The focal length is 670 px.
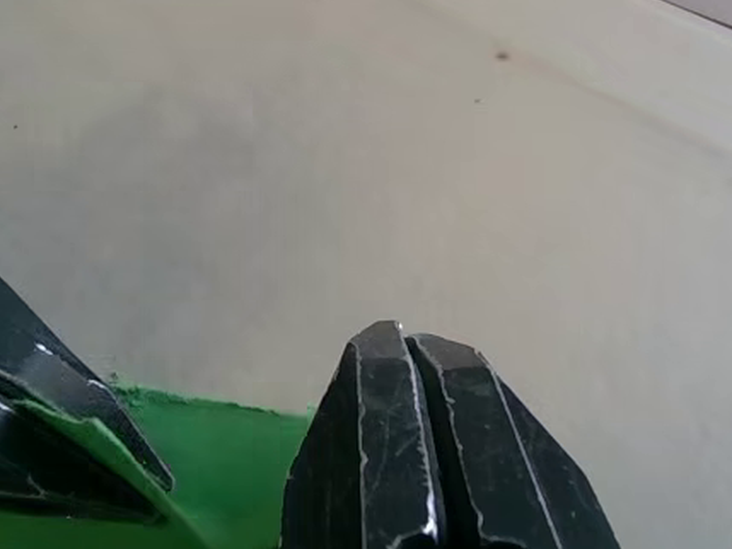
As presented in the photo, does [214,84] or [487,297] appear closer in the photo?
[487,297]

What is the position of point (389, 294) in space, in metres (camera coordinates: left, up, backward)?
(-0.005, -0.004, -0.129)

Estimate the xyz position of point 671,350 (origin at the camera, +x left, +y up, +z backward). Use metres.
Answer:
(-0.056, -0.014, -0.121)

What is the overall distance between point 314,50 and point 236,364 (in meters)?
0.089

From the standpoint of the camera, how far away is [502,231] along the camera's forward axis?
0.455ft

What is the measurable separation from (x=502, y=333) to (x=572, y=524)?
0.207ft

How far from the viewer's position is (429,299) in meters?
0.129

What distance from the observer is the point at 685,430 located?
111 millimetres

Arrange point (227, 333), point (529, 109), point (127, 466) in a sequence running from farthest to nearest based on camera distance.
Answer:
1. point (529, 109)
2. point (227, 333)
3. point (127, 466)

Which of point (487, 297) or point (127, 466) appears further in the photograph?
point (487, 297)

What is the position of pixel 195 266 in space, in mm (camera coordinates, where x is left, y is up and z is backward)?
(34, 2, -133)

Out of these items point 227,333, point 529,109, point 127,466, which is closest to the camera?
point 127,466

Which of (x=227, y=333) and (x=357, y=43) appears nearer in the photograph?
(x=227, y=333)

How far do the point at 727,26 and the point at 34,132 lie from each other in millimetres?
178

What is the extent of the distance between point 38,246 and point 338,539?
0.104 metres

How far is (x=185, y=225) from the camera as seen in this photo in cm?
13.9

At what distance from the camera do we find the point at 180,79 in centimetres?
16.3

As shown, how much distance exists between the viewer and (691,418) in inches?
4.44

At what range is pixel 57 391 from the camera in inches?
3.87

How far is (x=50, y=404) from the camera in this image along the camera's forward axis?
0.096 m

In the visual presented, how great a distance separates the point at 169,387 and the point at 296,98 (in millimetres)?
79

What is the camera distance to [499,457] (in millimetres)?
66

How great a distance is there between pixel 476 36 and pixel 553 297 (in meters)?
0.081
